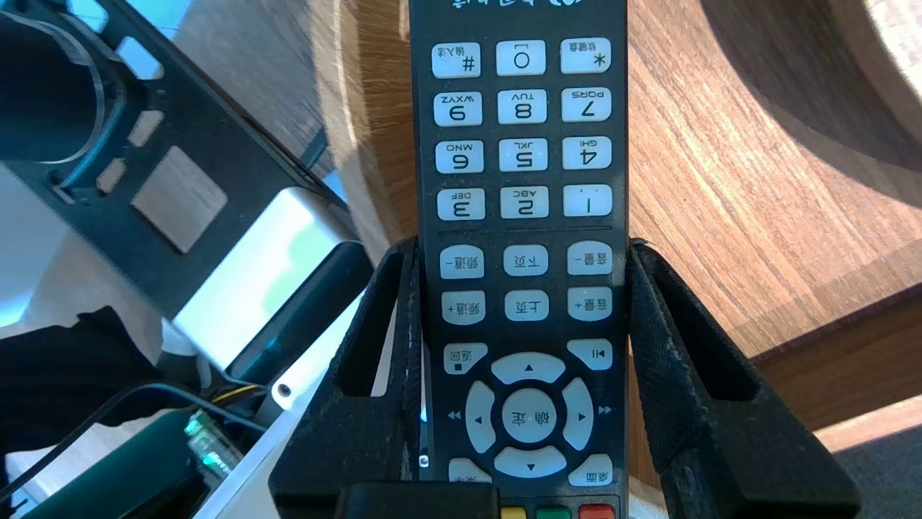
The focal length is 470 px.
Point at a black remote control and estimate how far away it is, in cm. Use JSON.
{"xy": [520, 60], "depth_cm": 9.5}
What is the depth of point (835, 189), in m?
0.226
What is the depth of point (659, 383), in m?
0.084
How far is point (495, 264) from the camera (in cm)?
9.9
